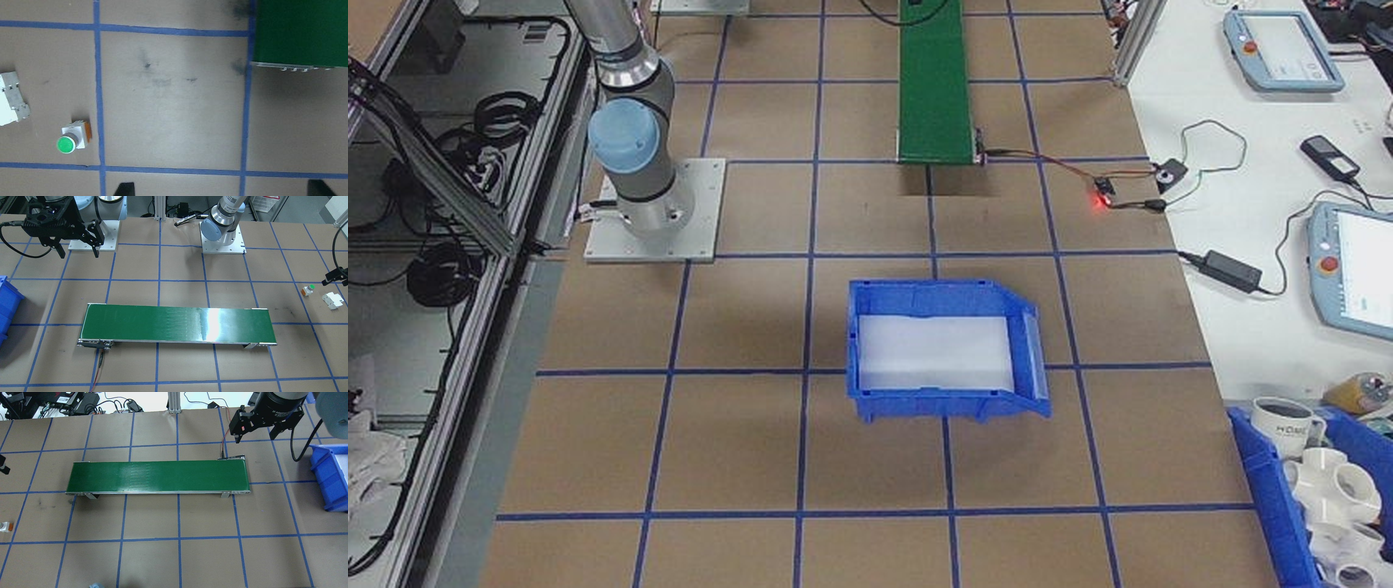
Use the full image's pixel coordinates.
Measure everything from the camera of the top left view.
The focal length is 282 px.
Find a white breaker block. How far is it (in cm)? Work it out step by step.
Pixel: (11, 105)
Edges: (15, 71), (15, 121)
Size in pixels = 121 - 71 = 50 px
True size: about 8.0 cm
Depth = focal length * true size / size in pixels = 282 * 8.0 / 50 = 45.1 cm
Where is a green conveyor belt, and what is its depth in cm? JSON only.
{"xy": [322, 6], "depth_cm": 37.2}
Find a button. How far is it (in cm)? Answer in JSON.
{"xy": [73, 137], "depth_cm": 42.2}
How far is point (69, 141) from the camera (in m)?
0.415
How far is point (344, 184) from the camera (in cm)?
49.2
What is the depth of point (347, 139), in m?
0.477
